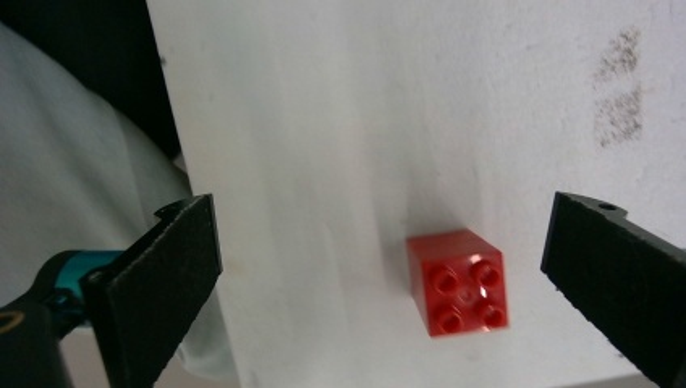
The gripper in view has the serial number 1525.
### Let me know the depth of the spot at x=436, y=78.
164 mm.

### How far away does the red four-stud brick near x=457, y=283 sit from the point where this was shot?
131 mm.

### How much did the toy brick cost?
I can't tell the brick's price from the photo.

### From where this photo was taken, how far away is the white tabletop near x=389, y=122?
165 mm.

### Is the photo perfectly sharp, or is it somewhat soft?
The photo looks somewhat soft and slightly blurry.

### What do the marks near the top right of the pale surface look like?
Dark, speckled smudges

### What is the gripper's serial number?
It is 1525

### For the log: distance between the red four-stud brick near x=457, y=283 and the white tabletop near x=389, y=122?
78 mm.

